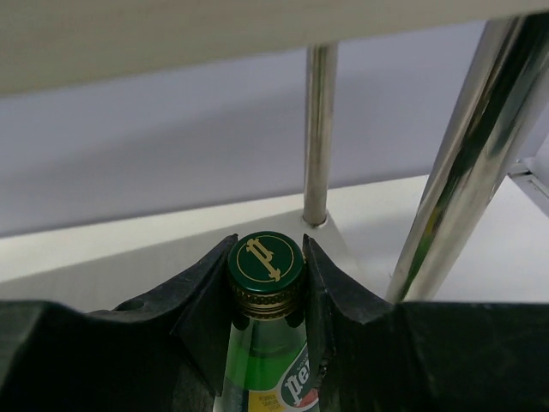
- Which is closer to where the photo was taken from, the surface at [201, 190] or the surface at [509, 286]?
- the surface at [509, 286]
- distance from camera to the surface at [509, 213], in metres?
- 0.46 meters
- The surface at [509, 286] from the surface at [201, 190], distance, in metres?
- 0.40 meters
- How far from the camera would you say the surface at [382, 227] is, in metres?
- 0.45 meters
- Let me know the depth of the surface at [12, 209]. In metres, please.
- 0.43 meters
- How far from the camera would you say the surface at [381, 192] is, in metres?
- 0.49 meters
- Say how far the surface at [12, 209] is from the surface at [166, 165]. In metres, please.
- 0.21 meters
